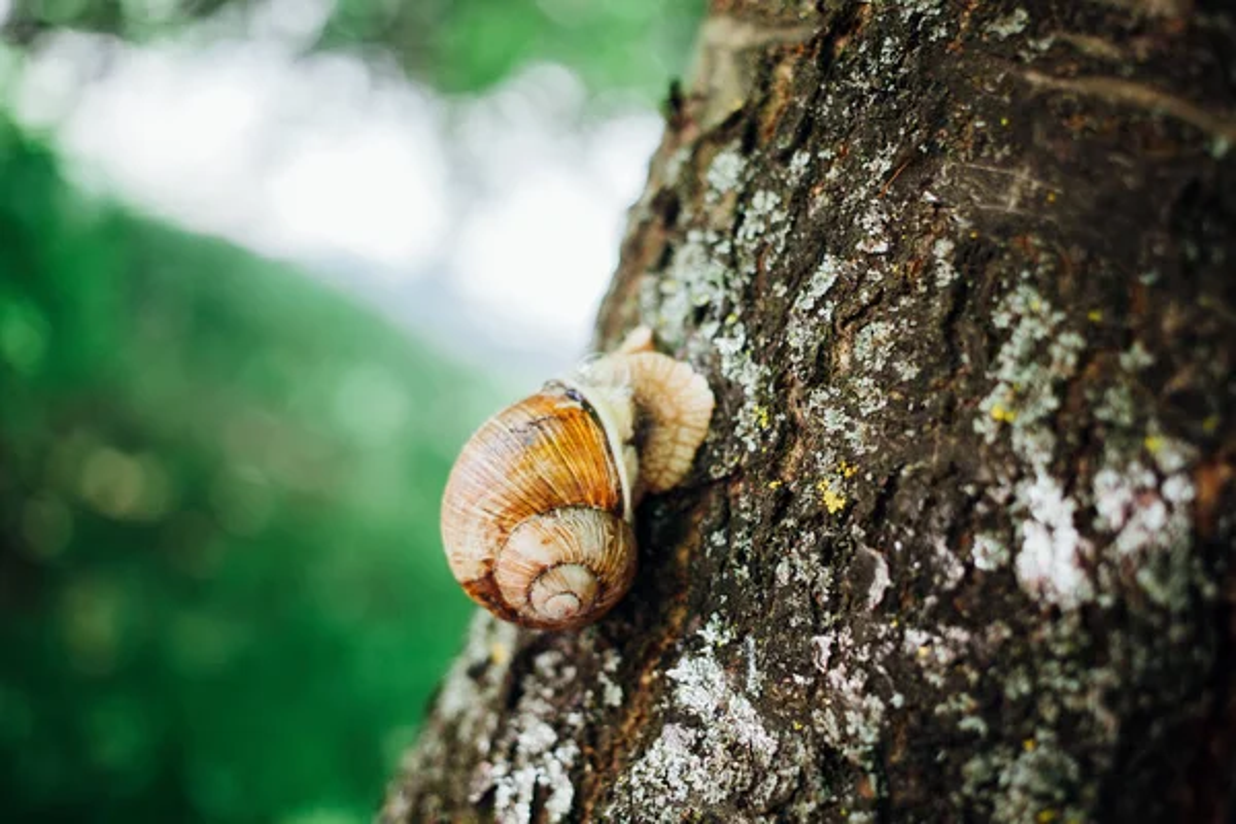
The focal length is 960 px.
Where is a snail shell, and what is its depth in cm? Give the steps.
Location: (571, 487)
Edges: (476, 600), (672, 359)
Size in pixels = √((672 - 476)² + (600 - 359)²) = 311 px
Physical size ≈ 4.9 cm
Distance = focal length · physical size / size in pixels = 960 · 4.9 / 311 = 15.1 cm
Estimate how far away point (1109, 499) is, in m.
0.107
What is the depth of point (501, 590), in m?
0.153
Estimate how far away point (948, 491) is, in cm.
11.7
